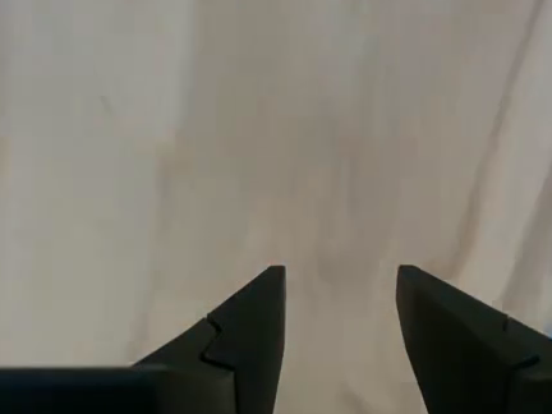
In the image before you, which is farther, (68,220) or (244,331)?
(68,220)

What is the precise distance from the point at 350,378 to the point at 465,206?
0.142 metres

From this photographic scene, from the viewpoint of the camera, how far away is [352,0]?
22.4 centimetres

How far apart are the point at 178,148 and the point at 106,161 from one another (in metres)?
0.041

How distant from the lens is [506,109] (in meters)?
0.243

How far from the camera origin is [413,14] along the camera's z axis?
228mm

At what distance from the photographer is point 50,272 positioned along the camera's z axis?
10.04 inches

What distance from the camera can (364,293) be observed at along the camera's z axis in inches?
10.61

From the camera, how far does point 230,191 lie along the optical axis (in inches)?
9.77

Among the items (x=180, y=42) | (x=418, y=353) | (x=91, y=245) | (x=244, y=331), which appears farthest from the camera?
(x=91, y=245)

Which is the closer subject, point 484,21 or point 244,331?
point 244,331

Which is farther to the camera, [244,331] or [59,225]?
[59,225]

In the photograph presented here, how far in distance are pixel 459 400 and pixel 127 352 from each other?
24.3 centimetres

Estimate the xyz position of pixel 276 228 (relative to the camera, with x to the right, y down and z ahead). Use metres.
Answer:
(0.001, 0.013, 0.255)

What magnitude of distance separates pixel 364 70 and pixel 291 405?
22.7cm

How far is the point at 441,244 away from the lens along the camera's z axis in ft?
0.866

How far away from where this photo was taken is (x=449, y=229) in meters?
0.261

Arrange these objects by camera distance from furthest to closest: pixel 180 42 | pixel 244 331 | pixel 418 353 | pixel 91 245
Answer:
pixel 91 245 > pixel 180 42 > pixel 418 353 > pixel 244 331

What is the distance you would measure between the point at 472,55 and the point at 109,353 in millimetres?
289

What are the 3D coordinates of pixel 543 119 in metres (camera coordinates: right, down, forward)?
(0.167, -0.054, 0.246)

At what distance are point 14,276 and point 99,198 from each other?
71 mm

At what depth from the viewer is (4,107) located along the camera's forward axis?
230 mm

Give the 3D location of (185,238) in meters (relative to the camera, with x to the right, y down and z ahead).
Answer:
(-0.054, 0.019, 0.254)
